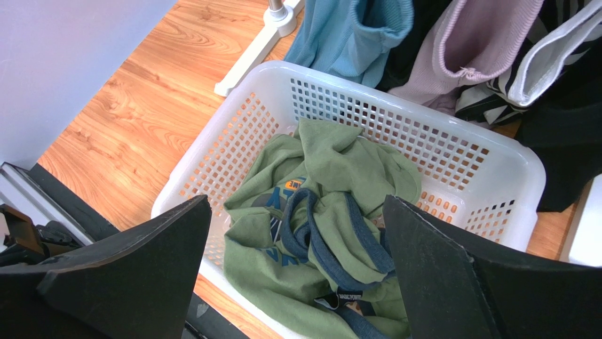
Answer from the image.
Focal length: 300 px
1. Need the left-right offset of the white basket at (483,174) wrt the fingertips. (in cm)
20.2 centimetres to the right or so.
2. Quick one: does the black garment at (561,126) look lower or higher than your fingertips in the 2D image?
In the 2D image, the black garment at (561,126) appears higher than the fingertips.
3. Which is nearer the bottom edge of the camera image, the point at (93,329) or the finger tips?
The point at (93,329) is nearer the bottom of the camera image than the finger tips.
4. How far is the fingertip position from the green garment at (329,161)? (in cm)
My estimate: 16.7 centimetres.
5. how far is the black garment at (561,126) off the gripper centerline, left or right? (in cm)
Around 19.0 centimetres to the right.
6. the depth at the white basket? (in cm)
Somewhere near 32.5 centimetres.
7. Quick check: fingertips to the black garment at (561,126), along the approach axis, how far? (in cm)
7.8 centimetres in the pointing direction.
